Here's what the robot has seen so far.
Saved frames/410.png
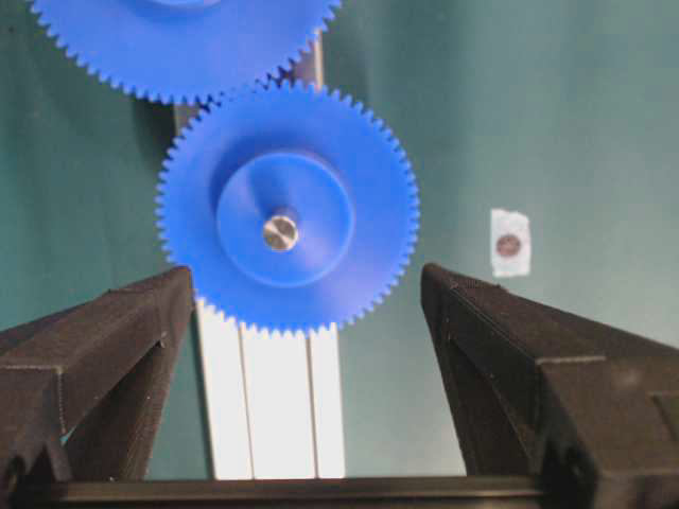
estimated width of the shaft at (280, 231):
13 mm
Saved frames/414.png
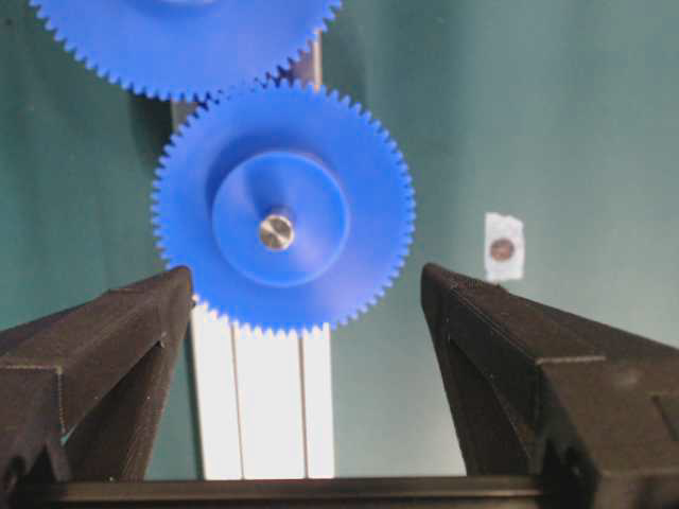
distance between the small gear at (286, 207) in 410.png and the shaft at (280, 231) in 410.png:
18 mm
